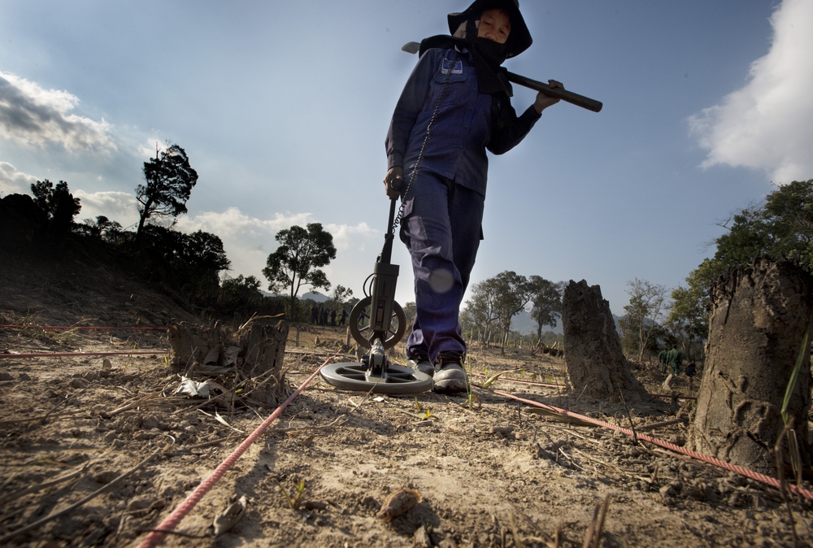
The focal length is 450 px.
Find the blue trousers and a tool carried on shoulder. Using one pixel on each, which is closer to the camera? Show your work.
Blue trousers: at (439, 258), depth ~ 169.2 cm
Tool carried on shoulder: at (532, 85), depth ~ 203.2 cm
Comparison: 169.2 < 203.2
Answer: blue trousers
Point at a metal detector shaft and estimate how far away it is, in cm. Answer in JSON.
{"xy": [384, 284], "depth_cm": 161.7}
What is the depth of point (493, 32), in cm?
201.0
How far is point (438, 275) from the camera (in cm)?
169.5
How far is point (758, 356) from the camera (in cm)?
92.0
